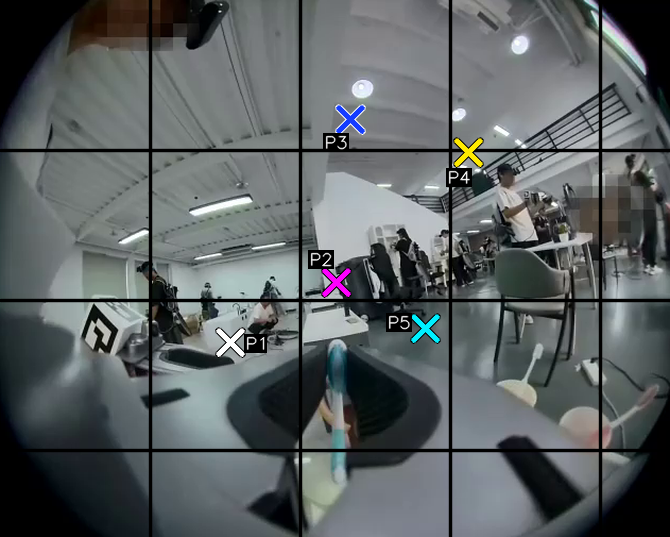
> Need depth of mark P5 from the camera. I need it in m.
roughly 1.75 m
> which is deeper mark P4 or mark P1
mark P4
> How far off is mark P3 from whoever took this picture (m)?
roughly 4.39 m
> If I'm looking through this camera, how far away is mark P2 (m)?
roughly 3.02 m
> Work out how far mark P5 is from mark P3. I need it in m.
roughly 6.53 m
